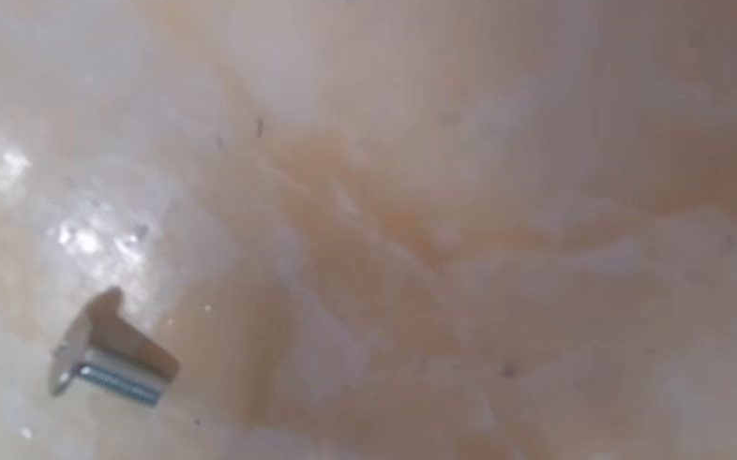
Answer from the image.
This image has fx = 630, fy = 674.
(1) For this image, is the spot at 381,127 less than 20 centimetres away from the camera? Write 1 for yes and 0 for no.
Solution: 1
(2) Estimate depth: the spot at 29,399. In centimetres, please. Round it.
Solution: 9 centimetres
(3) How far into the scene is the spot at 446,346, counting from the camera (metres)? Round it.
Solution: 0.10 metres
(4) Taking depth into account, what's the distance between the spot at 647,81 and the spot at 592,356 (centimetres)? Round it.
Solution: 4 centimetres
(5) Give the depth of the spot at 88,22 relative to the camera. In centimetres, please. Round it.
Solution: 8 centimetres
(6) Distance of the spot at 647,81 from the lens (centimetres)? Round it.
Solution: 9 centimetres
